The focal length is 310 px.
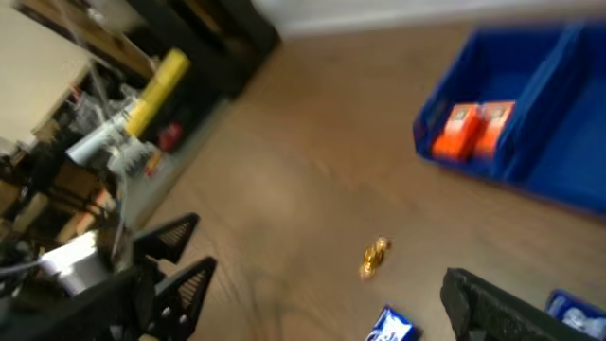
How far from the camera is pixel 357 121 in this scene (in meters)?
0.537

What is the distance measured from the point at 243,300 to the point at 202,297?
0.190 metres

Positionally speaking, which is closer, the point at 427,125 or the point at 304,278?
the point at 427,125

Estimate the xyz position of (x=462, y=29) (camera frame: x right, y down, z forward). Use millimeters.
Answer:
(254, -227, 486)

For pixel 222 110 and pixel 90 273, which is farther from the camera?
pixel 222 110

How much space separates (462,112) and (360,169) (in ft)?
0.553

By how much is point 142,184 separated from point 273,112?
62.6 centimetres

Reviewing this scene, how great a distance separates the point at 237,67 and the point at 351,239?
0.680 m

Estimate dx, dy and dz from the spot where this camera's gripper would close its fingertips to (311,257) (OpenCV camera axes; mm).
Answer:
(15, 92, 353)

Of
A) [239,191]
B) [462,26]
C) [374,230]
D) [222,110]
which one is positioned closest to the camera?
[374,230]

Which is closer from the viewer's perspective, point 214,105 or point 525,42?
point 525,42

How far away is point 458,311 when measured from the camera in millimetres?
91

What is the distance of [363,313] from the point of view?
1.194 feet

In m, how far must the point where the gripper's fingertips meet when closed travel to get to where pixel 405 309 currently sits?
0.288

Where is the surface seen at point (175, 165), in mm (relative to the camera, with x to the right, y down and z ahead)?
(-393, -26, 967)

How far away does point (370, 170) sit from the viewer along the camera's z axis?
465 mm

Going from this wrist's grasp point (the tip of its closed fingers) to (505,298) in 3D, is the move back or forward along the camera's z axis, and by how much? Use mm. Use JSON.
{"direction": "back", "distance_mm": 25}

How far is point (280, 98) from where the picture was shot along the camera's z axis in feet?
2.488

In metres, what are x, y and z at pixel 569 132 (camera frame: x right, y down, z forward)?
(0.277, -0.043, 0.317)

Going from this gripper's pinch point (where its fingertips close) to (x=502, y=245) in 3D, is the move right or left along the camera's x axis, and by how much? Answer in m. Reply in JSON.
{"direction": "right", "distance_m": 0.201}

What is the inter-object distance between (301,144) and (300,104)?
12.1 centimetres

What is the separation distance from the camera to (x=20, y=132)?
6.130 feet

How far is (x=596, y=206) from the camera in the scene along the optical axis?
0.258 metres

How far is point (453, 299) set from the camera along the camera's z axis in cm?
9.5

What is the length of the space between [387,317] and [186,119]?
0.893m

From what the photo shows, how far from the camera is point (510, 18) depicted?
17.22 inches

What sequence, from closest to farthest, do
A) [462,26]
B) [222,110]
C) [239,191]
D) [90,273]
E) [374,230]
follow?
[90,273] → [374,230] → [462,26] → [239,191] → [222,110]
